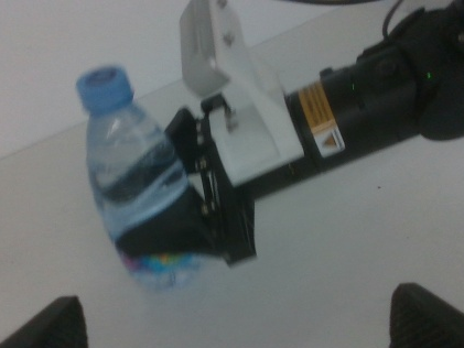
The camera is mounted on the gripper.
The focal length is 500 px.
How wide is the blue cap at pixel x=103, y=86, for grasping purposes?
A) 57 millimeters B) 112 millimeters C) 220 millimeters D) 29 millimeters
D)
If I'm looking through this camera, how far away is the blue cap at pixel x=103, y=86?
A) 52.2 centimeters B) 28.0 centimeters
B)
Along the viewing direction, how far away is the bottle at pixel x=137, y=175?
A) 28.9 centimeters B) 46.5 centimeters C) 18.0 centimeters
A)
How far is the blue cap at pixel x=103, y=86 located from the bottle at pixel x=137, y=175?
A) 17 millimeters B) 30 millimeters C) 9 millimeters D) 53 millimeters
D)
